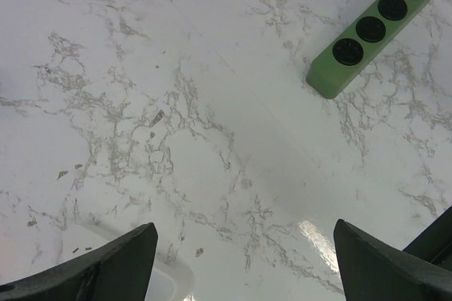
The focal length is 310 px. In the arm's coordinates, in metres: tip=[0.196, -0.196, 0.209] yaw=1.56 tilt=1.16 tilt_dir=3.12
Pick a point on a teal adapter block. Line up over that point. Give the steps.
Teal adapter block: pixel (362, 41)
Spot straight below the gripper: (243, 258)
Gap right in the image ~ 0.145 m
Gap up in the image ~ 0.253 m
Image right, in the arm's axes = (cos(yaw), sin(yaw)) = (cos(1.56), sin(1.56)) = (0.011, 1.000)
Image up, in the arm's axes = (-sin(yaw), cos(yaw)) = (-1.000, 0.011)
Move = gap right * image right + gap up * image up = 0.145 * (0.011, 1.000) + 0.253 * (-1.000, 0.011) = (-0.251, 0.148) m
Target = tip + move = (0.196, -0.196) + (-0.251, 0.148) = (-0.055, -0.048) m
Distance to move = sqrt((-0.251)**2 + 0.148**2) = 0.291 m
Lined up already (within 0.02 m)? 0.291 >= 0.02, so no
